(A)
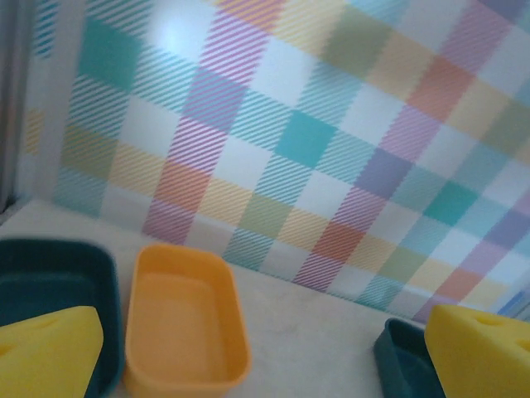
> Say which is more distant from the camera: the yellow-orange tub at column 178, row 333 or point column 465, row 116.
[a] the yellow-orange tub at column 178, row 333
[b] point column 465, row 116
[b]
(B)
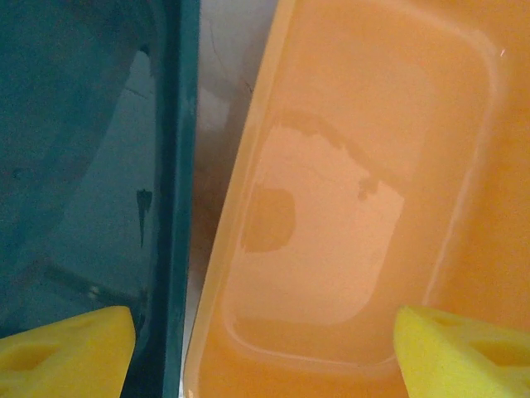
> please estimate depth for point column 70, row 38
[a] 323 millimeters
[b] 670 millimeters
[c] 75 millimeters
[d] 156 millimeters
[d]
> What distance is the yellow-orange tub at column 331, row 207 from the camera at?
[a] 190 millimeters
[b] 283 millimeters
[a]
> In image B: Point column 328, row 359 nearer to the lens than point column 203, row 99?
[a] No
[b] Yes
[a]
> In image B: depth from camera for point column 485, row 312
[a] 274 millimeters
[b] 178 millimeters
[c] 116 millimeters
[b]
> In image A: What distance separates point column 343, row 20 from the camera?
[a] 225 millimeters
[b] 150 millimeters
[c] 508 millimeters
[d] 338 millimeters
[c]
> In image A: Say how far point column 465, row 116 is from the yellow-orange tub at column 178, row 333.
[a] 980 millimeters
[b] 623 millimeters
[b]
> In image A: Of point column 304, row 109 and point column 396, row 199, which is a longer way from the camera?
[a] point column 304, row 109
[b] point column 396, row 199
[b]
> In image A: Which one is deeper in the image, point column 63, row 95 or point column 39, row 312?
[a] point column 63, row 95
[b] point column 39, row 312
[a]
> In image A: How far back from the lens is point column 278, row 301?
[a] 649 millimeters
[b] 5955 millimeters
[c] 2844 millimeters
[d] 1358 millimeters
[a]
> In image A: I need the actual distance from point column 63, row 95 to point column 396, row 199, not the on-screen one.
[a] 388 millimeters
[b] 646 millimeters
[b]
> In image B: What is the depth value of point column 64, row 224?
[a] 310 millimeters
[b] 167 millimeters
[b]
